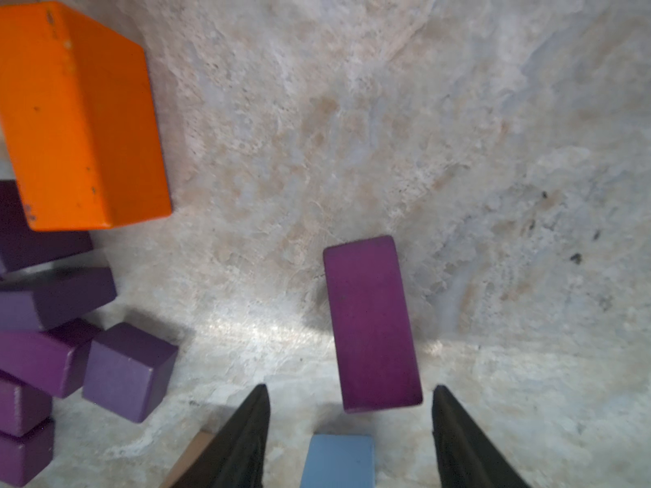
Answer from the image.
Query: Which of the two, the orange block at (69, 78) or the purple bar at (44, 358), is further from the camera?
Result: purple bar
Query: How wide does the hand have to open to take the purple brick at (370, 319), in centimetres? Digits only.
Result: 2.7
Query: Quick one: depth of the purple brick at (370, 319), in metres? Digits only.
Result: 0.097
